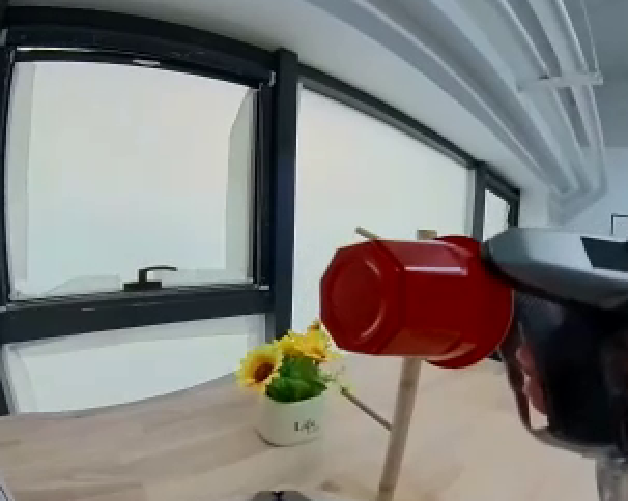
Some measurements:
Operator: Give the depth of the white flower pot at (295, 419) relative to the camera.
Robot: 438 mm.
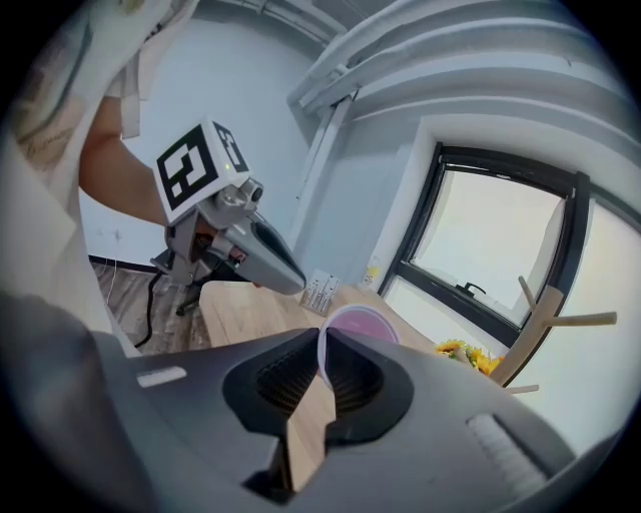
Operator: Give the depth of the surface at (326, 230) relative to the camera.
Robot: 1193 mm.
